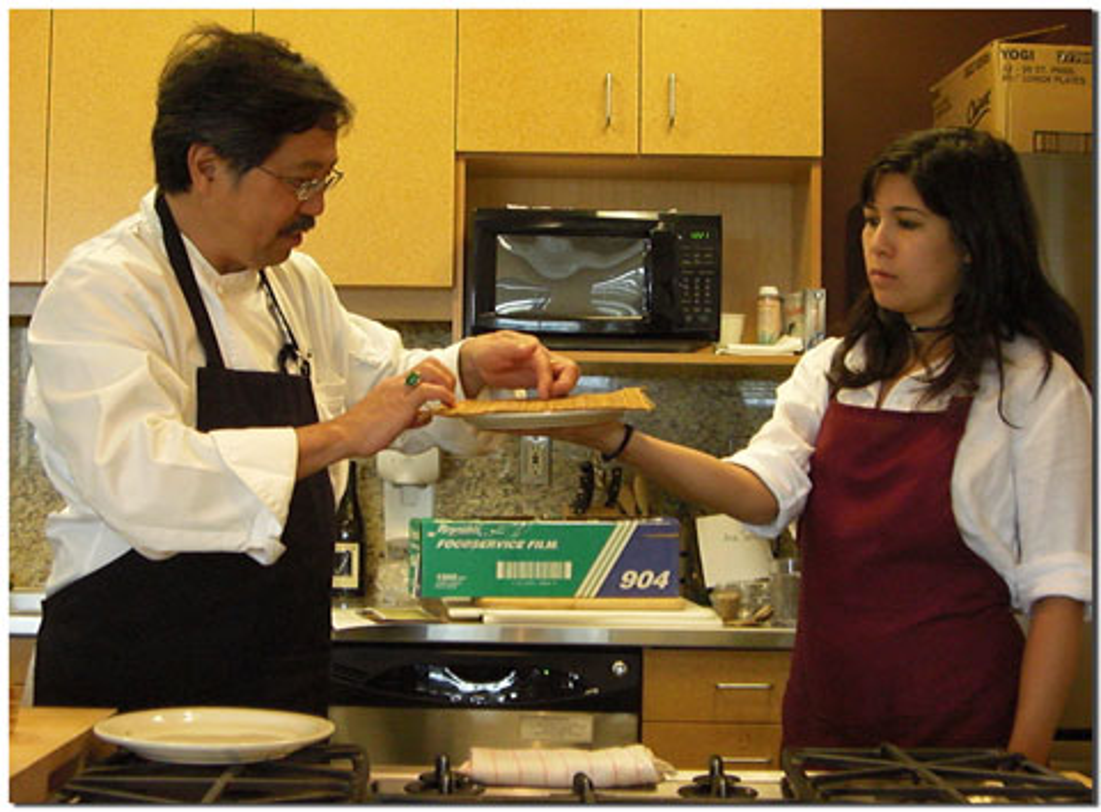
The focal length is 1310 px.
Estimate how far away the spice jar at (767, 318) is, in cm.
330.1
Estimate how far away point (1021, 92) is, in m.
3.090
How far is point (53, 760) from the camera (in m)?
1.312
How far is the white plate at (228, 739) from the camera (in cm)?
131.5
